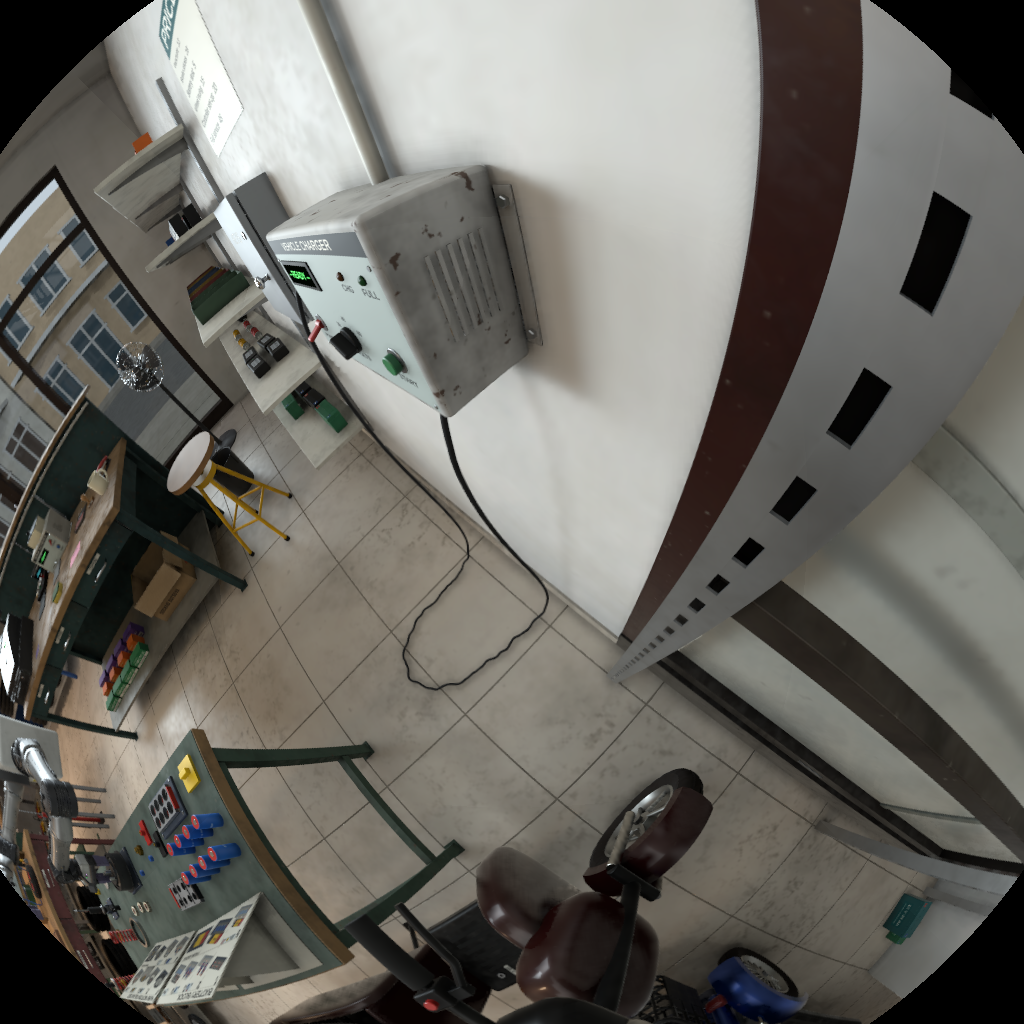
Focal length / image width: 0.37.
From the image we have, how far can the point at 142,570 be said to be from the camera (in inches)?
55.81

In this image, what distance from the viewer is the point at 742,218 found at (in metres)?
0.130

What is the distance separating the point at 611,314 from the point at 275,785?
6.529ft

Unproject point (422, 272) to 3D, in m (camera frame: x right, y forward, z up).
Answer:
(-0.066, 0.234, 0.177)

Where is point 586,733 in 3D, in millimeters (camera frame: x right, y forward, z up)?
(252, 1105, -749)

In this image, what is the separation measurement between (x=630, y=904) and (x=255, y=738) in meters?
1.685

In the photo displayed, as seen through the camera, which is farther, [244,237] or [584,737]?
[584,737]

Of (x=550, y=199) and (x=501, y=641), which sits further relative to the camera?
(x=501, y=641)

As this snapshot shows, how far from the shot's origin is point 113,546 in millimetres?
951

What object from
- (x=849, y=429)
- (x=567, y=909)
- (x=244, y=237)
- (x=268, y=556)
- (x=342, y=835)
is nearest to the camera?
(x=849, y=429)

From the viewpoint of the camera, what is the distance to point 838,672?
171mm

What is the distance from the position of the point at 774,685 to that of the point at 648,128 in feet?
2.842

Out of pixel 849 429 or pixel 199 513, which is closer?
pixel 849 429

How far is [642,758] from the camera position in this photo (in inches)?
40.25

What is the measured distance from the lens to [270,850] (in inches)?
17.44

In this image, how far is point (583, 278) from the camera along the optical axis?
25.0 cm

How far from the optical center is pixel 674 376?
0.264 m

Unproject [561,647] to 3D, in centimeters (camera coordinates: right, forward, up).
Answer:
(17.5, 126.9, -48.0)

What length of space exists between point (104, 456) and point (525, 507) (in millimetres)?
2262

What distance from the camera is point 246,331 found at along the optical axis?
1.669 meters

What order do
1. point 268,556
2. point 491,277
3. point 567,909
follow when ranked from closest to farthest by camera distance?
point 491,277 → point 567,909 → point 268,556

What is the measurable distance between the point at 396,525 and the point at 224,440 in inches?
78.13

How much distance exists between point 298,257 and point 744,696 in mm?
1211
